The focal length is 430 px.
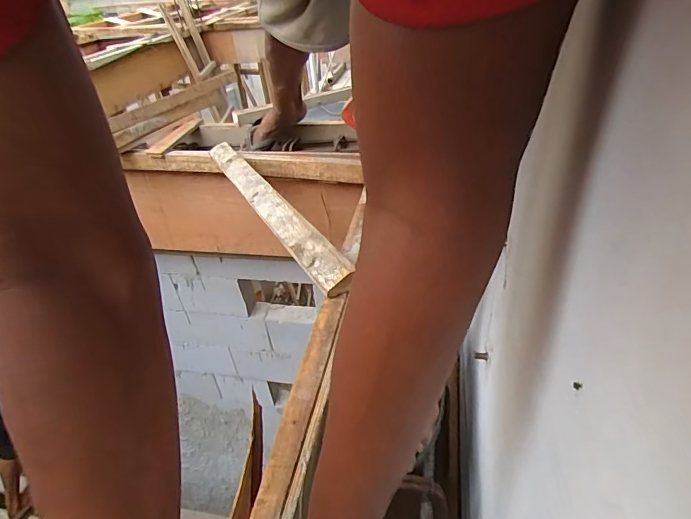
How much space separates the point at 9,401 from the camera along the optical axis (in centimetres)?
21.3

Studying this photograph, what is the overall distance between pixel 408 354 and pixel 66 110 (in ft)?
0.68

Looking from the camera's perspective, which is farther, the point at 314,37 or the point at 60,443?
the point at 314,37

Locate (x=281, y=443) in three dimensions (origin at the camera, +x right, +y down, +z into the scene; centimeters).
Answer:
(-7.1, 20.4, 47.1)

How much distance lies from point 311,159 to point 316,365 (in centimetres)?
70.6

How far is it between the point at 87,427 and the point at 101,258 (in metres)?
0.09

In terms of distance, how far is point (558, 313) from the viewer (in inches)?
7.96

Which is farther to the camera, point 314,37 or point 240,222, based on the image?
point 240,222

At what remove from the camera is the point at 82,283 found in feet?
0.77

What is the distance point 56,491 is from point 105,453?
27mm

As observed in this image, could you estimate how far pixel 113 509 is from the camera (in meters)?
0.22

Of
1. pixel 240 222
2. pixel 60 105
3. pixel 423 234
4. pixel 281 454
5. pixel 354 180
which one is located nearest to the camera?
pixel 423 234

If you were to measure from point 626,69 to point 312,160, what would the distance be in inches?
40.01

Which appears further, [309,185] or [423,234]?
[309,185]

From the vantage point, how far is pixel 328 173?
1.13 metres

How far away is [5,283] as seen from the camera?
21.5cm

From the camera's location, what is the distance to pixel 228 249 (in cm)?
134.0

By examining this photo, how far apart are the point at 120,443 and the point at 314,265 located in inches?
18.98

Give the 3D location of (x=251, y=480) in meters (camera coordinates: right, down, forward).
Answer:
(-0.105, 0.247, 0.476)

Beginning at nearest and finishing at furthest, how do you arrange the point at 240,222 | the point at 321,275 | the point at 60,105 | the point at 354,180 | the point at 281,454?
the point at 60,105, the point at 281,454, the point at 321,275, the point at 354,180, the point at 240,222

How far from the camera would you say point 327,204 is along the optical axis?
1206mm

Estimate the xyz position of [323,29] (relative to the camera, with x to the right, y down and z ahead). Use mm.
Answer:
(-36, -370, 684)

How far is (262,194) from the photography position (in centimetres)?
91.8
